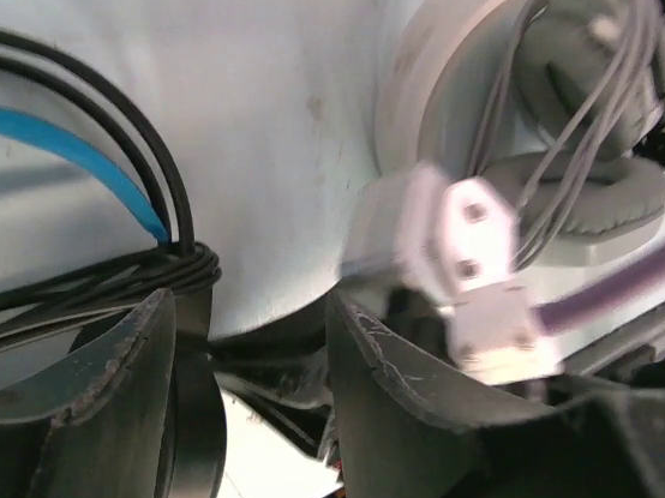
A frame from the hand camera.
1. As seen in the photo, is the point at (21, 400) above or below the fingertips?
Below.
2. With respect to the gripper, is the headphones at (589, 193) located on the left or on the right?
Right.
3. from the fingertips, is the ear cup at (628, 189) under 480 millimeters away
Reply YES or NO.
YES.
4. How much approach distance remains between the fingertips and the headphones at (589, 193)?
~131 millimeters.
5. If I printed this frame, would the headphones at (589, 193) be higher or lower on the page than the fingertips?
Higher.
